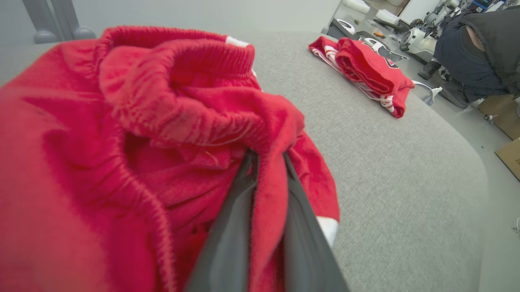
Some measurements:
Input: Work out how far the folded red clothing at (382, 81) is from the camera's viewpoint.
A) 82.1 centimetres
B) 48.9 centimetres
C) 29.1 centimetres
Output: C
